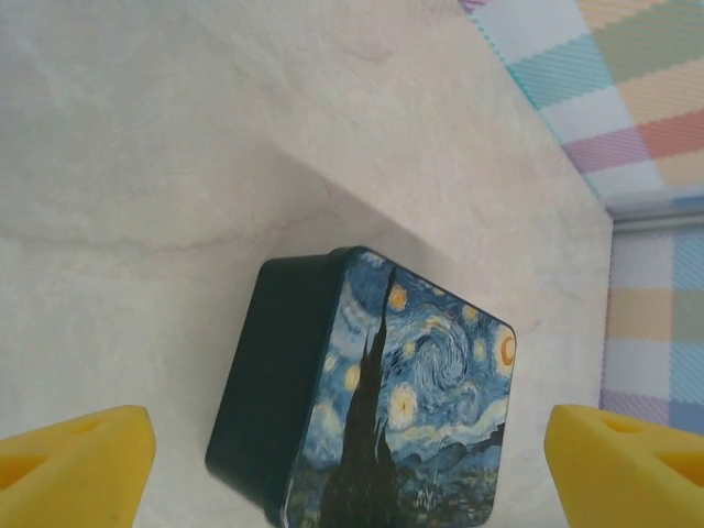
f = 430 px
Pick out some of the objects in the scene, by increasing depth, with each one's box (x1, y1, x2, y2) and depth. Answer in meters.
1. starry night tin box: [206, 248, 516, 528], 0.199 m
2. plaid fabric: [460, 0, 704, 218], 0.496 m
3. plaid fabric: [602, 229, 704, 435], 0.676 m

